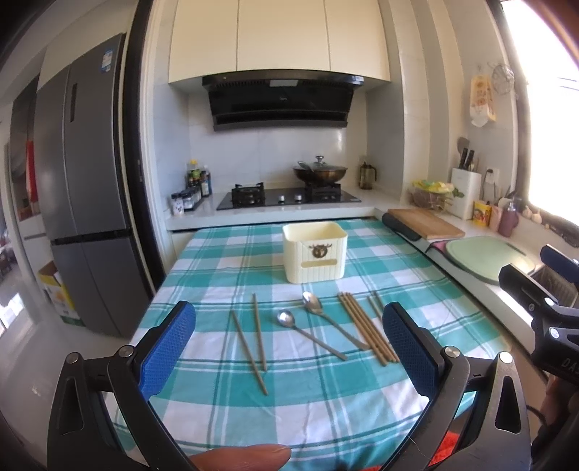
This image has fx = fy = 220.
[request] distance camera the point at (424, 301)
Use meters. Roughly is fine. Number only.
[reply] 0.47
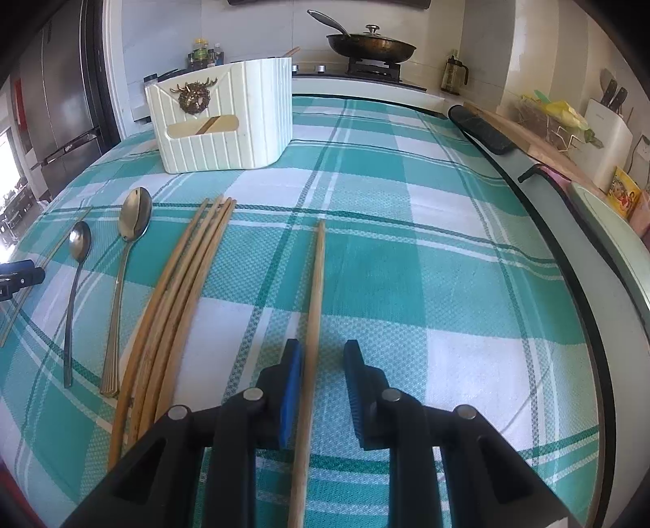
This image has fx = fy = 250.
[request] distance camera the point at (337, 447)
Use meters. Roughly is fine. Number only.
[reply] 0.09
